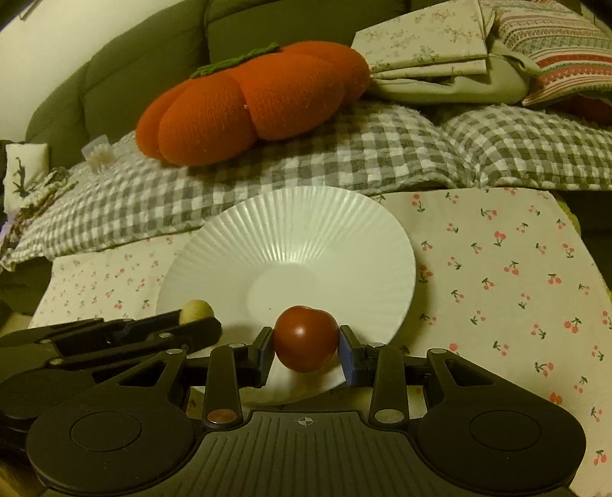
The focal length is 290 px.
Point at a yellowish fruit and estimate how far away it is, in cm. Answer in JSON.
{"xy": [196, 309], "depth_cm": 17.7}
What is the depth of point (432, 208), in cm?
26.1
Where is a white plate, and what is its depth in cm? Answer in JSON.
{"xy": [328, 249], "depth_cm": 25.6}
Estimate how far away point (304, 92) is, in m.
0.273
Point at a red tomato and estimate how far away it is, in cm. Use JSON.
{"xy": [306, 337], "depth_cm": 12.9}
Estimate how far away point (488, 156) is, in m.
0.275
